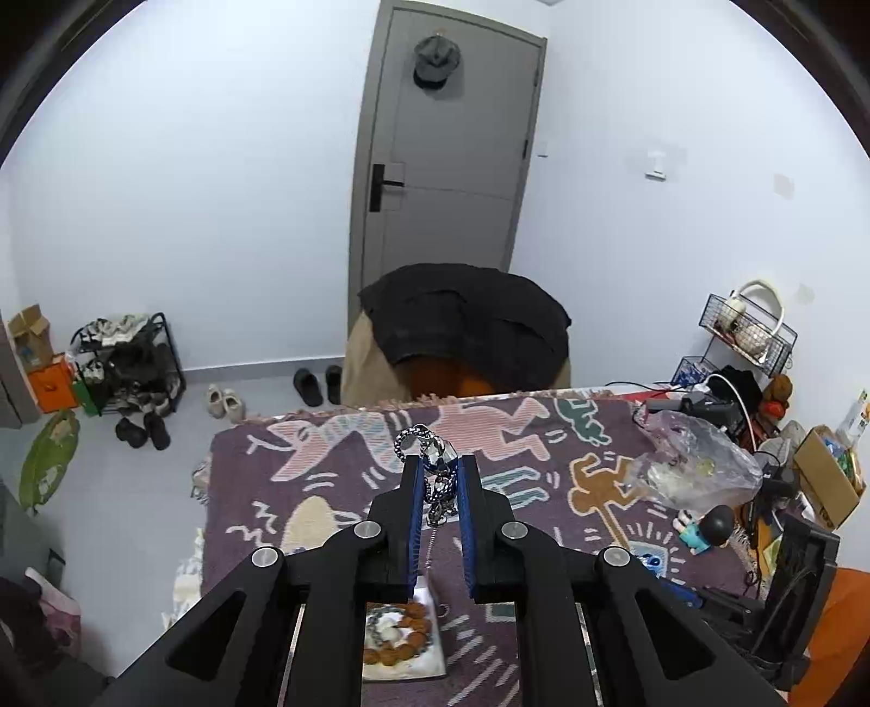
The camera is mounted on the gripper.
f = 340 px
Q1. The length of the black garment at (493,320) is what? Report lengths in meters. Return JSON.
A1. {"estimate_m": 0.494}

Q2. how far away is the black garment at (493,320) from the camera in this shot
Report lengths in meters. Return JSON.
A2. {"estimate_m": 0.729}

